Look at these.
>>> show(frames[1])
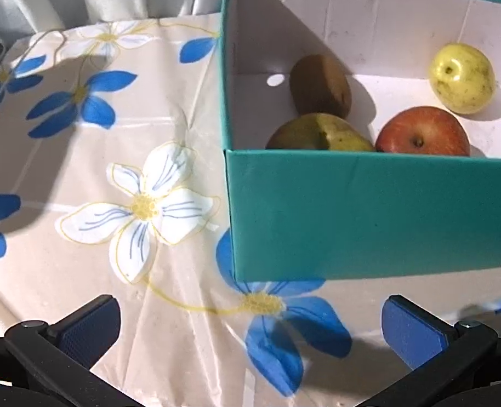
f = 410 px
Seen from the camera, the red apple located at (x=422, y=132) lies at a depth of 9.5 inches.
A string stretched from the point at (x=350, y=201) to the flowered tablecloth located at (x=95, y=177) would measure 7.7 inches.
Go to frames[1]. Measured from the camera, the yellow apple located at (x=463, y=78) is 11.6 inches away.
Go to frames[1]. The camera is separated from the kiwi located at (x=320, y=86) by 11.5 inches.
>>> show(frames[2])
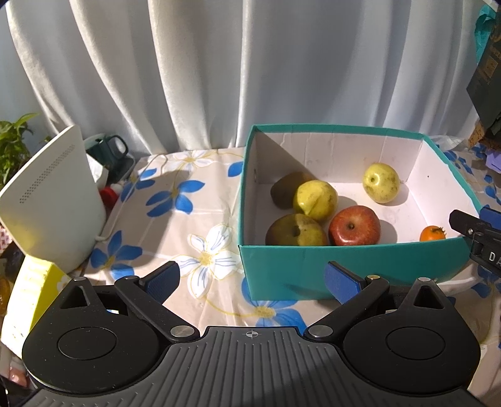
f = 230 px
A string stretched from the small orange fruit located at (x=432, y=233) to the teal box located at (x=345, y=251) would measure 7.5 inches.
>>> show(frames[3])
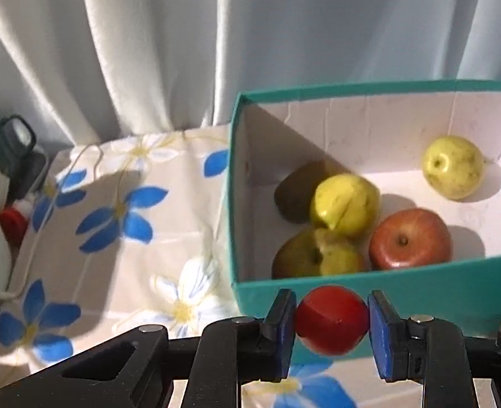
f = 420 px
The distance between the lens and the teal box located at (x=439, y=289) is 8.8 inches.
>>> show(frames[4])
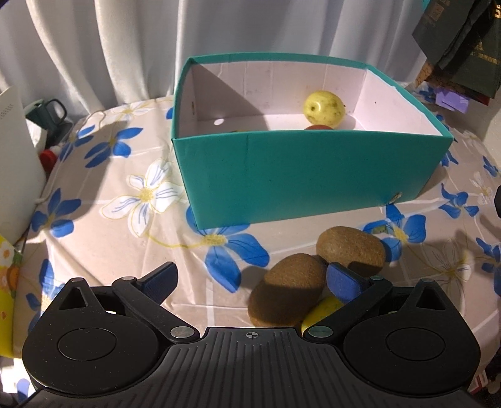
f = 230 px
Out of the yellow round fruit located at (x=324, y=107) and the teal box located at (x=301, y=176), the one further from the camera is the yellow round fruit.
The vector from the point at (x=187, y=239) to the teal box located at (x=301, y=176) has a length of 4.8 inches.
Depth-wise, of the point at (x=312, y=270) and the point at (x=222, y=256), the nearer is the point at (x=312, y=270).
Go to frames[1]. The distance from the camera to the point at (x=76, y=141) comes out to 12.2 inches.
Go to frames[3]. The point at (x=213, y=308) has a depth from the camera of 13.1 inches.
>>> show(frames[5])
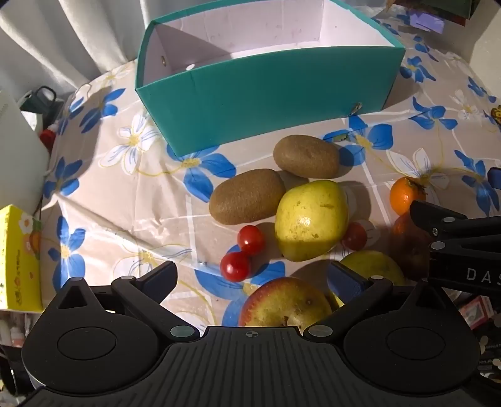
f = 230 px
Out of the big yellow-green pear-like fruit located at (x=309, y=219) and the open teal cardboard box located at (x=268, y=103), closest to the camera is the big yellow-green pear-like fruit.
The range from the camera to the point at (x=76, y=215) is 9.9 inches.
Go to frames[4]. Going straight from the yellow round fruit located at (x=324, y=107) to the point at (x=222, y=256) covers 9.8 inches.
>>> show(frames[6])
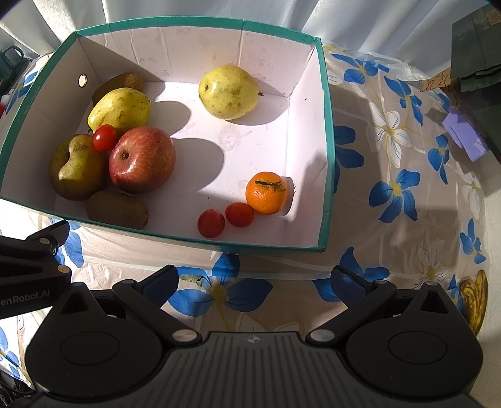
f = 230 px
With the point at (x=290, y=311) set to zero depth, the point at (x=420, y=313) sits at -6.8 inches.
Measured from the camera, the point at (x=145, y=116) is 8.6 inches away.
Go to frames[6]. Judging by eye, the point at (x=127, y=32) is 6.8 inches from the camera.
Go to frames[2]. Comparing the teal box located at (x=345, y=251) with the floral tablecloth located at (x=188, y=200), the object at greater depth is the floral tablecloth.
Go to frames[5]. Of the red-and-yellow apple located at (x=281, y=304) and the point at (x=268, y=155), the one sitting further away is the point at (x=268, y=155).
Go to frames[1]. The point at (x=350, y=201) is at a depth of 6.8 inches.
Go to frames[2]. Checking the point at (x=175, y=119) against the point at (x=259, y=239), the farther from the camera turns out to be the point at (x=175, y=119).
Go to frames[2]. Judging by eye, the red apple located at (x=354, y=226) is 9.9 inches from the camera.
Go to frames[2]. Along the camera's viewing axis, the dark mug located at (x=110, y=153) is 17.2 inches out.
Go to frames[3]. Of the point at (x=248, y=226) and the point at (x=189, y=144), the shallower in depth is the point at (x=248, y=226).
